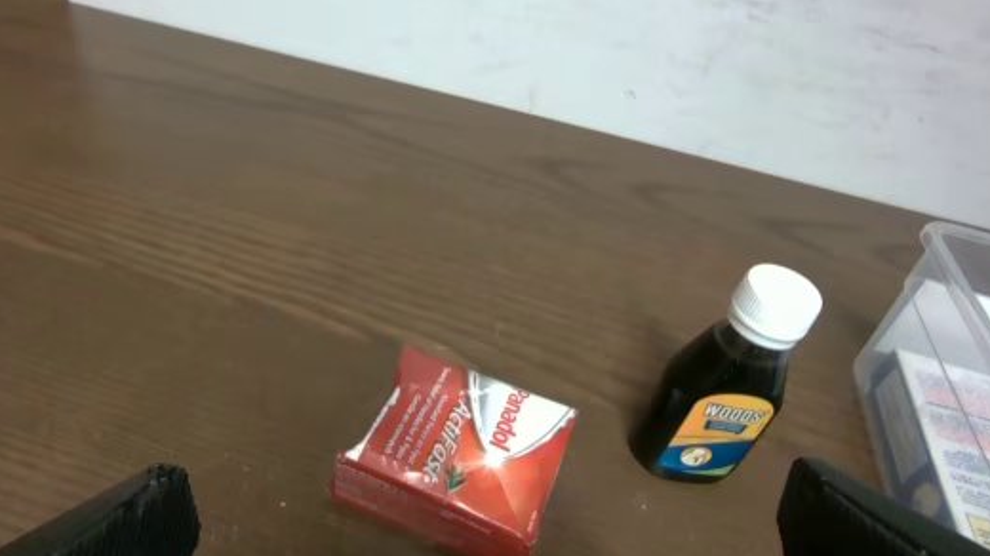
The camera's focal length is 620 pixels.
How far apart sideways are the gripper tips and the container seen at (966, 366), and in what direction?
Right: 0.234 metres
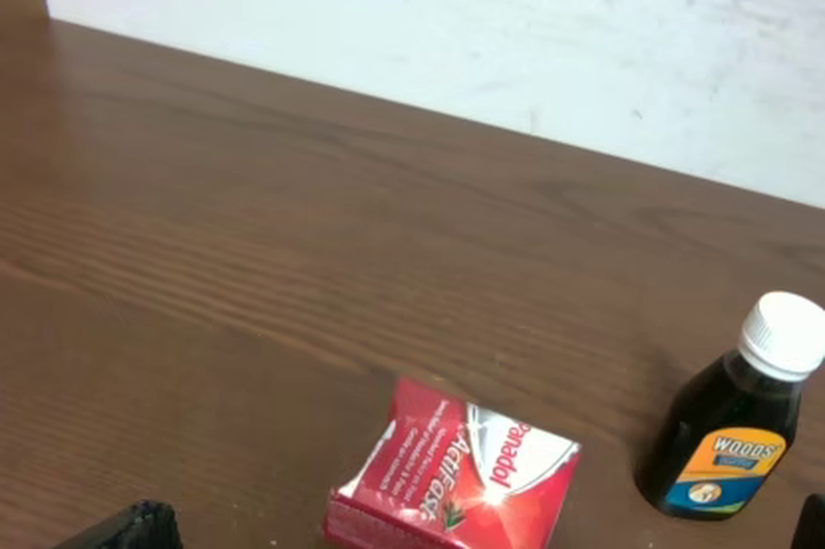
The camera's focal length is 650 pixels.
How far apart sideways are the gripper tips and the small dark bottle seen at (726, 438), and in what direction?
Right: 0.104 metres
